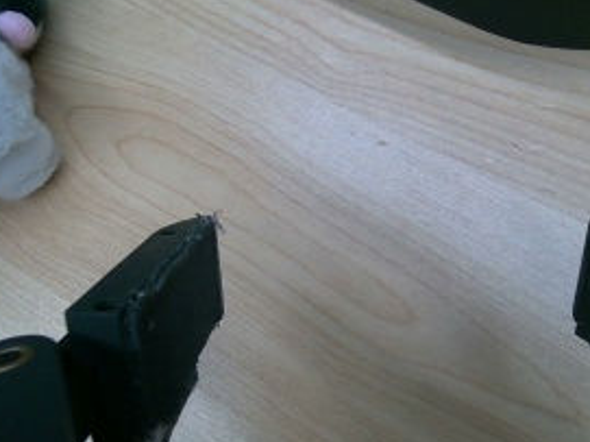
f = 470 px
Let me know the depth of the spot at pixel (536, 90). No need to be exact. Tell me briefly.
Roughly 14 cm.

Report the depth value at the spot at pixel (547, 403). No need to be exact. Answer in a sentence.
The spot at pixel (547, 403) sits about 11 cm away.

Can you estimate how far the spot at pixel (133, 66) is from the spot at pixel (377, 436)? No need to be exact. Answer in a sentence.
It comes to 14 cm.

